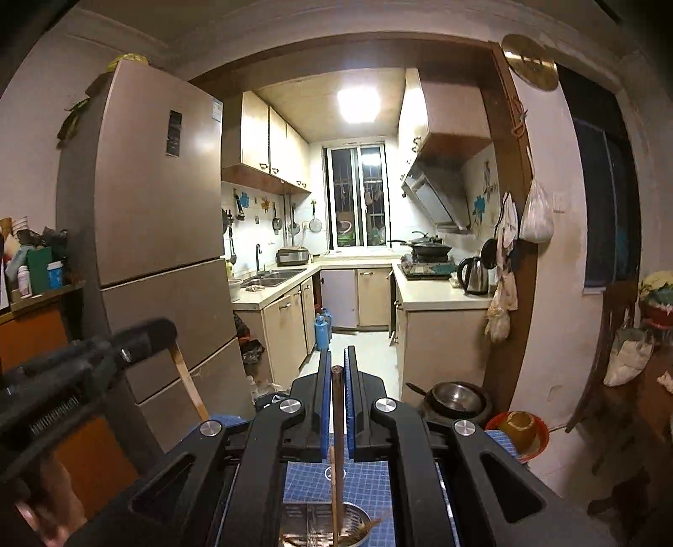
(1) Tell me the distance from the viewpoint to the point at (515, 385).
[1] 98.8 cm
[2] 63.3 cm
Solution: [1]
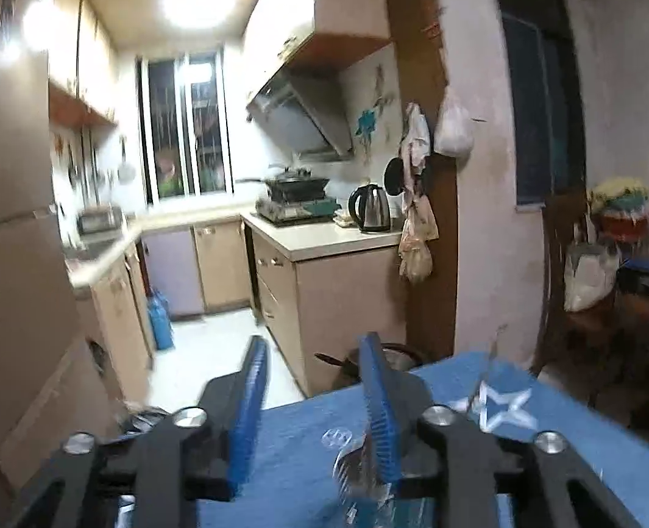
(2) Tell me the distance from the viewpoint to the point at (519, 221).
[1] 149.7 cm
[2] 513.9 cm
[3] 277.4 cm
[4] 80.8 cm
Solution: [1]
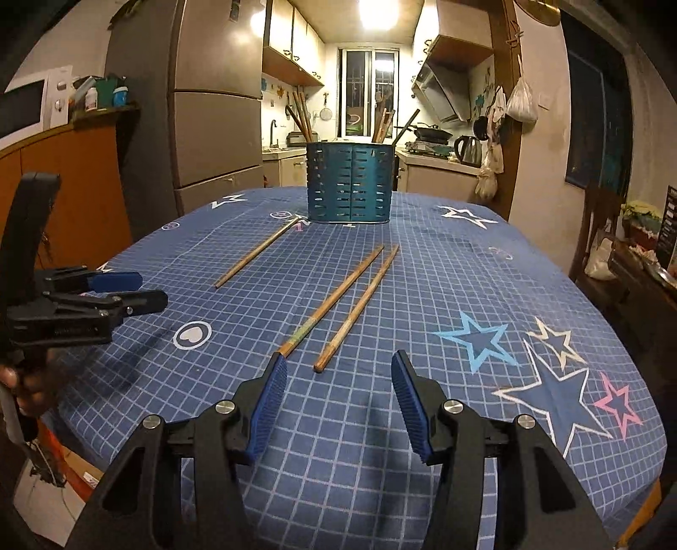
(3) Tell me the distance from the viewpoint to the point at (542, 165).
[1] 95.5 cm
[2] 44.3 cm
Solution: [1]
